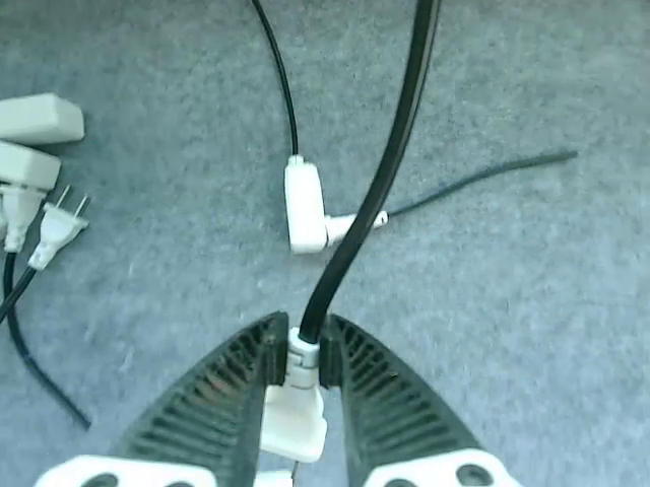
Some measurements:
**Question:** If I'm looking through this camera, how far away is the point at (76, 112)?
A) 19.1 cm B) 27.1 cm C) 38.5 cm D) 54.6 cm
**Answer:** B) 27.1 cm

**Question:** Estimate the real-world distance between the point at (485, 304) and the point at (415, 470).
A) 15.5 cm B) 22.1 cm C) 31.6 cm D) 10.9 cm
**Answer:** B) 22.1 cm

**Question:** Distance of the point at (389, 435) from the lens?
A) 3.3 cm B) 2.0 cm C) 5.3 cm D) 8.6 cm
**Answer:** D) 8.6 cm

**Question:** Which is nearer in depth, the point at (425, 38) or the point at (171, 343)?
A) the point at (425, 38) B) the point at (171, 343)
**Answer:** A) the point at (425, 38)

